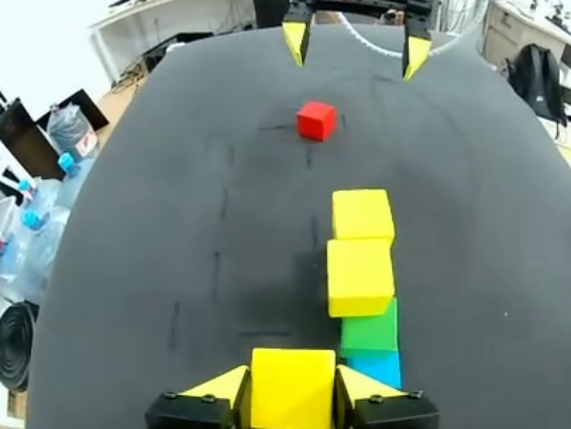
Tell me how wide the end yellow cube located at (360, 212) is. Reply in plain English. -> A gripper closing on the end yellow cube located at (360, 212) needs an opening of about 3.1 cm.
Distance of the red cube located at (316, 117) from the lens? Reply in plain English. -> The distance between the camera and the red cube located at (316, 117) comes out to 28.3 cm.
I'd like to know the distance between the red cube located at (316, 117) and the green cube located at (364, 335). Reply in plain English. -> From the red cube located at (316, 117) to the green cube located at (364, 335) it is 22.9 cm.
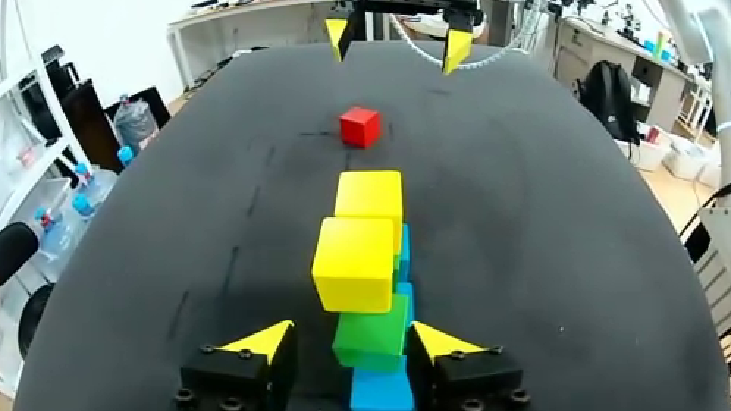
Tell me how wide the yellow cube located at (354, 260) is. Reply in plain English. -> A gripper closing on the yellow cube located at (354, 260) needs an opening of about 3.0 cm.
Distance of the red cube located at (360, 125) from the lens? Reply in plain English. -> The distance between the camera and the red cube located at (360, 125) comes out to 30.4 cm.
I'd like to know the distance between the yellow cube located at (354, 260) and the red cube located at (360, 125). Reply in plain English. -> From the yellow cube located at (354, 260) to the red cube located at (360, 125) it is 21.5 cm.
